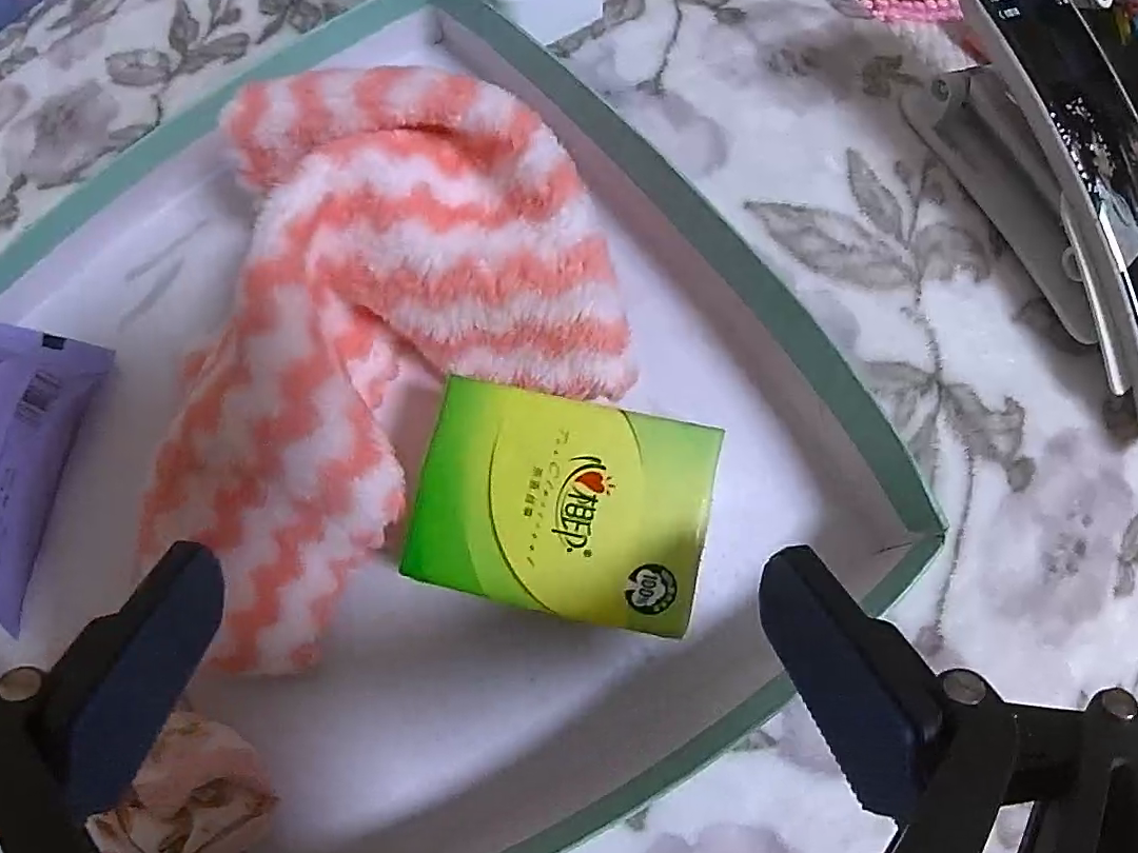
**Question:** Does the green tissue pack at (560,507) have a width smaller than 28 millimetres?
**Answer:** No.

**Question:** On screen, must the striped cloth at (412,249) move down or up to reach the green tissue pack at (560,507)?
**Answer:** Down.

